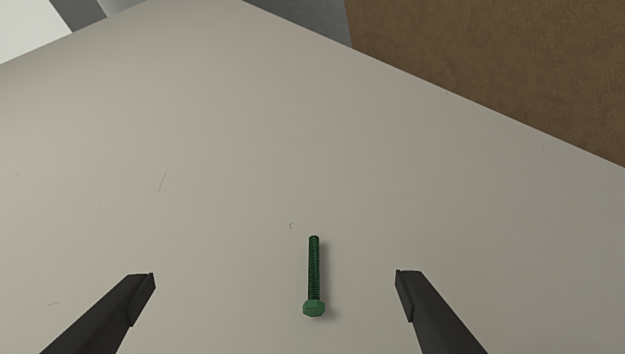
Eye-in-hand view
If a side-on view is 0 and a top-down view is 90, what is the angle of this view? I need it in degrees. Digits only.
43
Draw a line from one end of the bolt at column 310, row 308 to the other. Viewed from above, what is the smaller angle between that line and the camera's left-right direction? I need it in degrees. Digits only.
90
